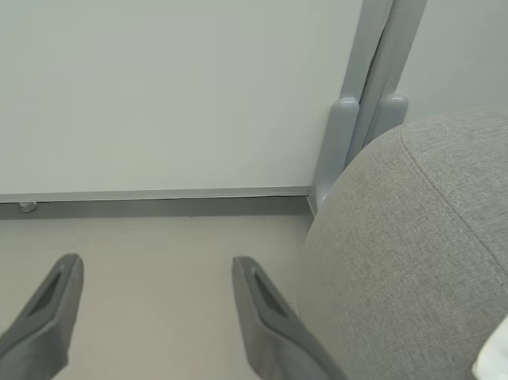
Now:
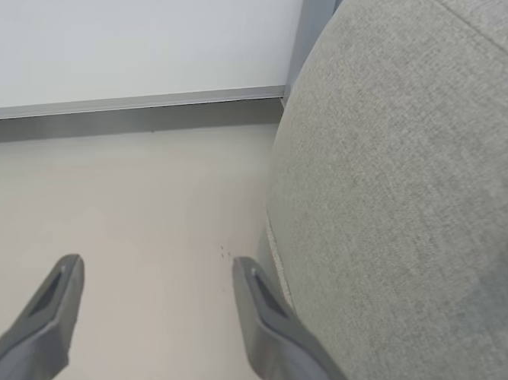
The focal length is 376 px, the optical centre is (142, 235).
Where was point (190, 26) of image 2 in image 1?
[231, 139]
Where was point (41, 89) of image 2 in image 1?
[101, 180]
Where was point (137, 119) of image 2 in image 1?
[178, 206]
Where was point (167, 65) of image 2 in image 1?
[210, 167]
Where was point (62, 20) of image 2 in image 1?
[127, 130]
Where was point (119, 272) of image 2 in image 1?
[162, 345]
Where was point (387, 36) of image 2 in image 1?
[391, 197]
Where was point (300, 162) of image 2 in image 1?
[326, 273]
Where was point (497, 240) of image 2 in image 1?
[462, 361]
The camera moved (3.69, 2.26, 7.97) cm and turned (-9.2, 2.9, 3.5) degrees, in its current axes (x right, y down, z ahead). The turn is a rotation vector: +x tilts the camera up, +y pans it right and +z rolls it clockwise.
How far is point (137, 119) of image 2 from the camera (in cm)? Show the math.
Same point in image 1: (178, 206)
Lens distortion: small
Corrected for the turn = (178, 206) rotated by (9.2, -2.9, -3.5) degrees = (156, 143)
Parallax in y = 143 − 119 = 24 px
Pixels from centre = 143 − 235 = -92 px
Depth = (focal length × move down − pixels from centre × move ahead) ÷ parallax = (376 × 2.26 − (-92) × 7.97) ÷ 24 = (849.76 − (-733.24)) ÷ 24 = 1583 ÷ 24 = 66.0 cm
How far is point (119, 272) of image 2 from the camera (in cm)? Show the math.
Same point in image 1: (162, 345)
Lens distortion: small
Corrected for the turn = (162, 345) rotated by (9.2, -2.9, -3.5) degrees = (147, 281)
Parallax in x = 147 − 119 = 28 px
Pixels from centre = 147 − 142 = 5 px
Depth = (focal length × move right − pixels from centre × move ahead) ÷ parallax = (376 × 3.69 − 5 × 7.97) ÷ 28 = (1387.44 − 39.85) ÷ 28 = 1347.59 ÷ 28 = 48.1 cm
